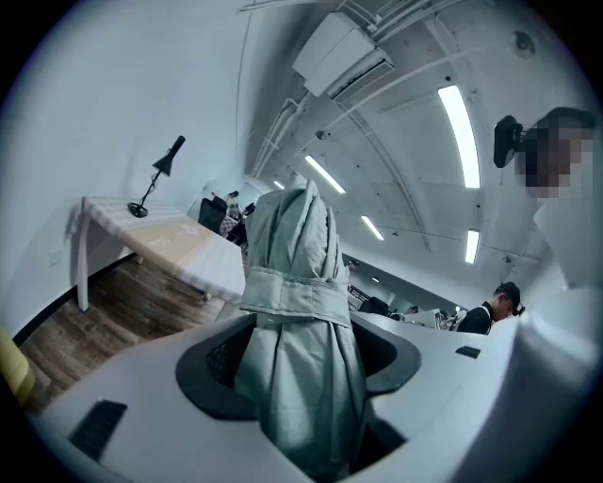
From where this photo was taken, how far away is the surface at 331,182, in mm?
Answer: 3152 millimeters
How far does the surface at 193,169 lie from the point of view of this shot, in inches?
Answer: 59.0 inches
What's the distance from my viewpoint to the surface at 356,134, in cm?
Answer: 234.1 centimeters
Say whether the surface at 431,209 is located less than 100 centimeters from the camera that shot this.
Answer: no
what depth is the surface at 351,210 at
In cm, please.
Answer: 546.5 centimeters
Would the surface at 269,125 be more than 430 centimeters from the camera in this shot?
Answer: no
